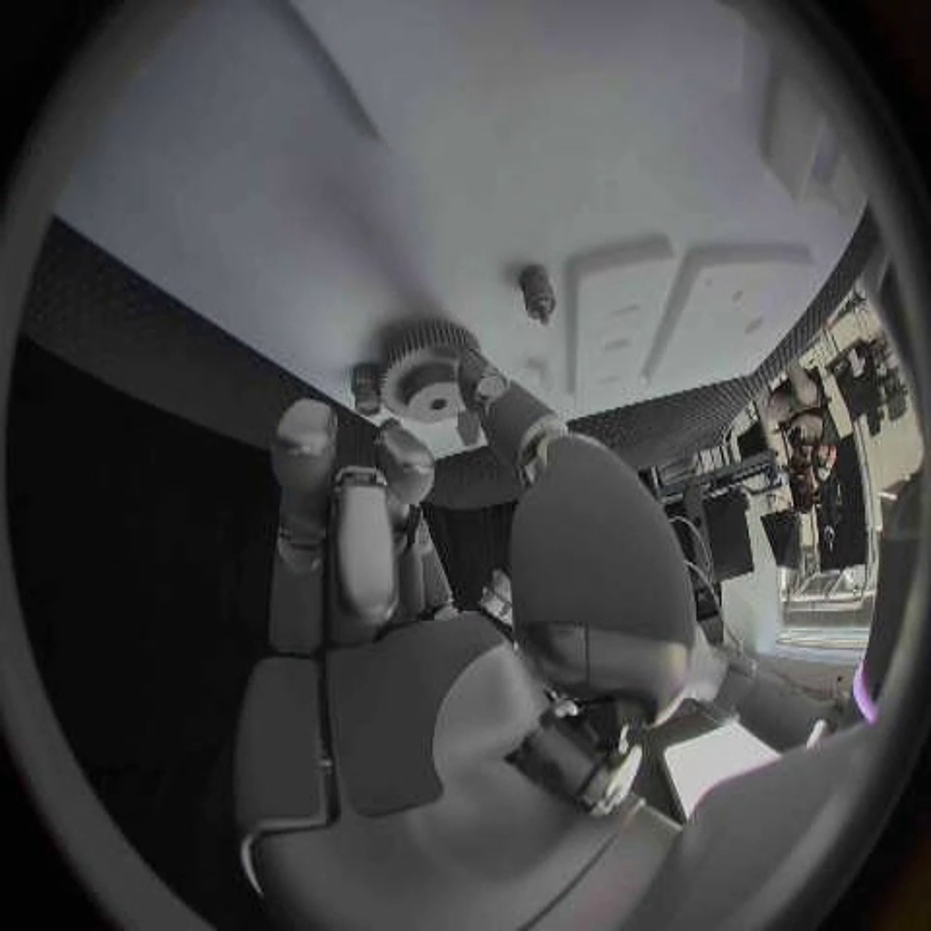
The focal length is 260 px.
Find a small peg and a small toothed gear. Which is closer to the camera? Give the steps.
Small peg: at (538, 291), depth ≈ 9.7 cm
Small toothed gear: at (427, 367), depth ≈ 13.1 cm
Depths: 9.7 < 13.1
Answer: small peg
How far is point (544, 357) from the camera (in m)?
0.159
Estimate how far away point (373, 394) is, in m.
0.141
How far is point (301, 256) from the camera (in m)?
0.080
